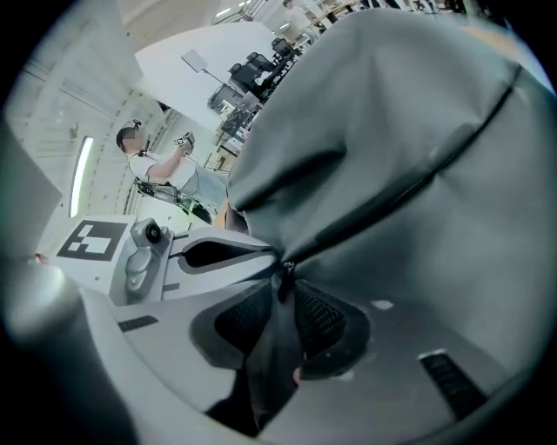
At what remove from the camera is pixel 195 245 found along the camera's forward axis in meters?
0.115

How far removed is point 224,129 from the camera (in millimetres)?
1081

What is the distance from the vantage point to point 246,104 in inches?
42.83

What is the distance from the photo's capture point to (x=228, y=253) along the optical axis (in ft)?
0.403

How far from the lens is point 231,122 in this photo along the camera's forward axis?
1084 mm

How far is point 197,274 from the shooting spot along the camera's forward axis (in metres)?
0.093

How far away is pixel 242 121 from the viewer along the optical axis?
1.131 m

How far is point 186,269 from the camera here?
9.4 centimetres
